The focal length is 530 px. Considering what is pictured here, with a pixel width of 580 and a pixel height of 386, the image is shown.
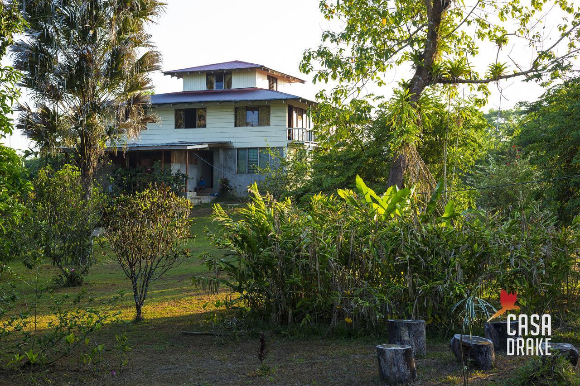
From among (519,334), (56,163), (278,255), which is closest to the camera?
(519,334)

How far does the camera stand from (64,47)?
16359mm

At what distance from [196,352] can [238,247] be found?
5.29ft

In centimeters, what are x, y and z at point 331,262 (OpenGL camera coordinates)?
(55, -91, -702)

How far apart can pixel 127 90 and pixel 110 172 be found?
1295cm

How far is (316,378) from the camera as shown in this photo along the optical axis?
18.3 ft

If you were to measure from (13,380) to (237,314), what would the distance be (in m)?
3.10

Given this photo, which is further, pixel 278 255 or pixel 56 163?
pixel 56 163

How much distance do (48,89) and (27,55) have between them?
111 centimetres

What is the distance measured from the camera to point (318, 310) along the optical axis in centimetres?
734

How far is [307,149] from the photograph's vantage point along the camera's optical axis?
1096 inches

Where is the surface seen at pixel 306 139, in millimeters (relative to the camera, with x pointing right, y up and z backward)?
(933, 3127, -30859)

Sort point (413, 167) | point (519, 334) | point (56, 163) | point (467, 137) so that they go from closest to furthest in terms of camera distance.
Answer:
point (519, 334)
point (413, 167)
point (467, 137)
point (56, 163)

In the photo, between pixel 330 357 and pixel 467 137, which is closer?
pixel 330 357

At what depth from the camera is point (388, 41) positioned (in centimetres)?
1273

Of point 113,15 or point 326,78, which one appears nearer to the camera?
point 326,78

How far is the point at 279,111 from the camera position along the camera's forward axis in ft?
96.3

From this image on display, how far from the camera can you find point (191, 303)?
9852mm

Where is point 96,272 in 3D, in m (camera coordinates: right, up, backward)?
(-5.23, -2.14, -14.36)

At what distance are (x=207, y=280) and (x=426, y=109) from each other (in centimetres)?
657

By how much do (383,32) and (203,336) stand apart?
27.1 feet

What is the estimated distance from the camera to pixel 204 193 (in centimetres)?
3034

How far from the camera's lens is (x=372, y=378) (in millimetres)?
5445
